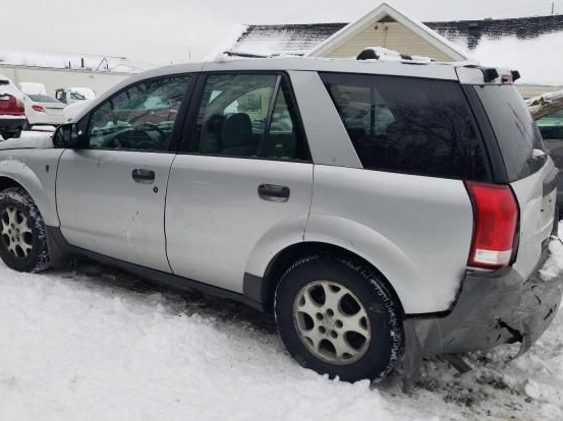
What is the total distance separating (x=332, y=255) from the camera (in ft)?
8.69

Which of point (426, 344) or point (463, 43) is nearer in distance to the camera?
point (426, 344)

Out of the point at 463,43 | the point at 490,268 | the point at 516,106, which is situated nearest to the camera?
the point at 490,268

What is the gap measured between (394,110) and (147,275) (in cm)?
205

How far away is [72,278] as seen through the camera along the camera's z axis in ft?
13.4

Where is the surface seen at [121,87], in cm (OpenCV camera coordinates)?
(-114, -87, 352)

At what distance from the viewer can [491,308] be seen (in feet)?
7.72

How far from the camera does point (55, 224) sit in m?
3.85

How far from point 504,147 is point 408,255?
672mm

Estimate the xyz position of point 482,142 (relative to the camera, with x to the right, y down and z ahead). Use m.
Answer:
(0.92, -0.31, 2.30)

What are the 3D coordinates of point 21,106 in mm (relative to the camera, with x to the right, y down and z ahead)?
(-6589, -2649, 12530)

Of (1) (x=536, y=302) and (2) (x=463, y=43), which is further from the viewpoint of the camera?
(2) (x=463, y=43)

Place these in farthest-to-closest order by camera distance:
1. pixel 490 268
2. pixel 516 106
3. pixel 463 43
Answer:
pixel 463 43
pixel 516 106
pixel 490 268

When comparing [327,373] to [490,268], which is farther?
[327,373]

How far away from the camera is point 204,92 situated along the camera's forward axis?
3155 mm

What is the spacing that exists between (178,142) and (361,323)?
1597 mm

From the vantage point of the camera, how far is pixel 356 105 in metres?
2.61

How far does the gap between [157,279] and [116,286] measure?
0.71 meters

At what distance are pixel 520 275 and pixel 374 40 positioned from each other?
17369 mm

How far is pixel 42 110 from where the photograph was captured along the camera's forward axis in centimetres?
1647

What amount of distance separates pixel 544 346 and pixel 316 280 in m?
1.72

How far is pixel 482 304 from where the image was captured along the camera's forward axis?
7.69 feet

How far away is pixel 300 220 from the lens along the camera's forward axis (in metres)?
2.66
